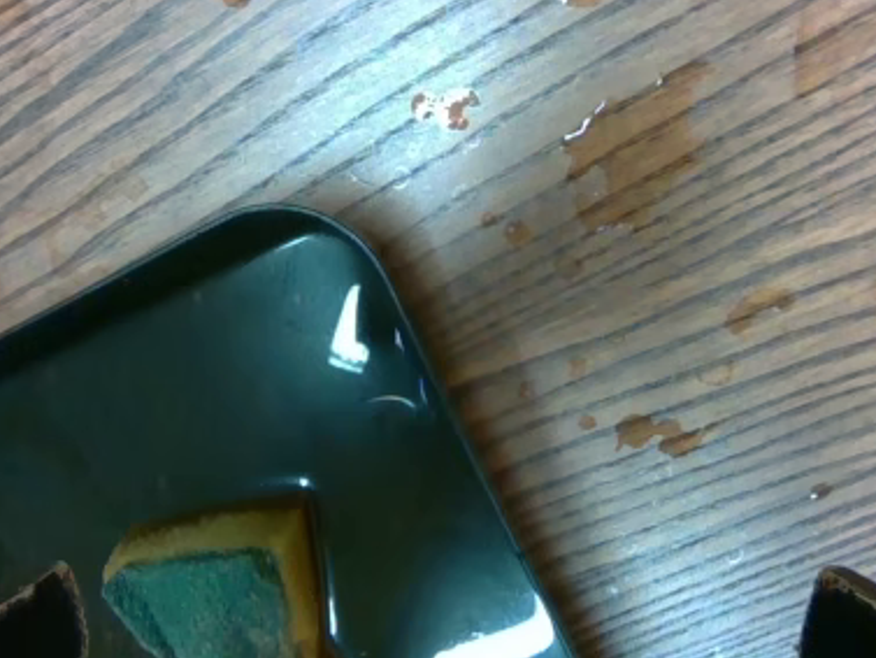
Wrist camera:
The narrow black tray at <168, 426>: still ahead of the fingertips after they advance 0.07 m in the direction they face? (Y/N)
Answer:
Y
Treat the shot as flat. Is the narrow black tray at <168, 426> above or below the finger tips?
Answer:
The narrow black tray at <168, 426> appears above the finger tips in the shot.
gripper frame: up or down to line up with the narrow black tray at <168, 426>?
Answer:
Move the gripper down.
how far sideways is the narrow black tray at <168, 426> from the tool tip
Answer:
Approximately 0.078 m to the left.
